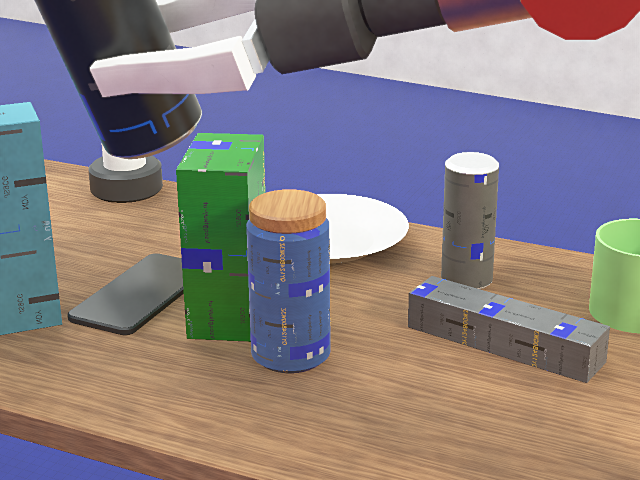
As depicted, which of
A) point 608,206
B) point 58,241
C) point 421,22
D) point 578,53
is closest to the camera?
point 421,22

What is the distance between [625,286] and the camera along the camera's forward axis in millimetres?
1135

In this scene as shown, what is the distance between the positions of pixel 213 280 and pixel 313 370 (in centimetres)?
12.5

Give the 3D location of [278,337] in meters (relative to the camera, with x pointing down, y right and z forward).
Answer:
(0.086, -0.037, 1.067)

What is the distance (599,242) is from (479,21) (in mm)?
543

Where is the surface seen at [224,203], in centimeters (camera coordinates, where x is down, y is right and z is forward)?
(-3.3, -8.5, 108.3)

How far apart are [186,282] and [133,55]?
0.451 m

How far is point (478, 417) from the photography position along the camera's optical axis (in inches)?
40.16

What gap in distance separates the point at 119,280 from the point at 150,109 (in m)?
0.539

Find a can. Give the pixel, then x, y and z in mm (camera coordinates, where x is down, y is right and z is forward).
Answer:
(469, 219), at (-20, 147, 1194)

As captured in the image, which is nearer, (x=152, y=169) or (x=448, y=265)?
(x=448, y=265)

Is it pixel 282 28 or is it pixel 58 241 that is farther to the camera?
pixel 58 241

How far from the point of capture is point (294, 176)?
13.204 feet

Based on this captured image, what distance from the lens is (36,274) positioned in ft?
3.754

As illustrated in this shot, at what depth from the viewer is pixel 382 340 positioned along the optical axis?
1141 mm

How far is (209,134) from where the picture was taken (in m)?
1.156

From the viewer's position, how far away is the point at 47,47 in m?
5.490

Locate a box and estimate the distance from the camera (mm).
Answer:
(509, 328), 1094 mm

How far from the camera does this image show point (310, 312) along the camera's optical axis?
41.79 inches
